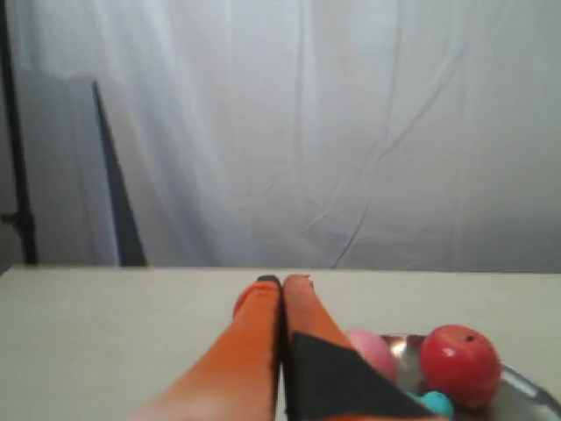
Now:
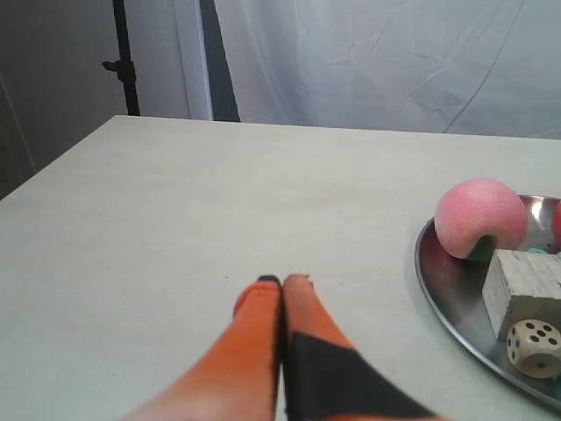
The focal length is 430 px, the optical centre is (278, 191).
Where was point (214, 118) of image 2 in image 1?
[118, 259]
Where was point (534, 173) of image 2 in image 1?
[405, 309]
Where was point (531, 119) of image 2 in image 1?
[404, 251]
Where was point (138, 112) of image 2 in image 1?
[35, 261]
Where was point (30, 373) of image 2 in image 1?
out of view
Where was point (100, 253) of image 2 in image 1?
out of view
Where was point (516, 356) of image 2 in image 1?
out of view
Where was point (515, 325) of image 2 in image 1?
out of view
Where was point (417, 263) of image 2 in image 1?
out of view
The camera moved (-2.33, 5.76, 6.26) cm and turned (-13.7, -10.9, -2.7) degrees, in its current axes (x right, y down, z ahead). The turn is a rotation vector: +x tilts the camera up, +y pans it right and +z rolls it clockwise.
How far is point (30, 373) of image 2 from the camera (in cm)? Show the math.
Same point in image 1: out of view, so can't triangulate
Depth by eye: about 31.6 cm
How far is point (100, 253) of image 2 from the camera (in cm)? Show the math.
Same point in image 1: out of view, so can't triangulate
Depth by eye: about 43.1 cm
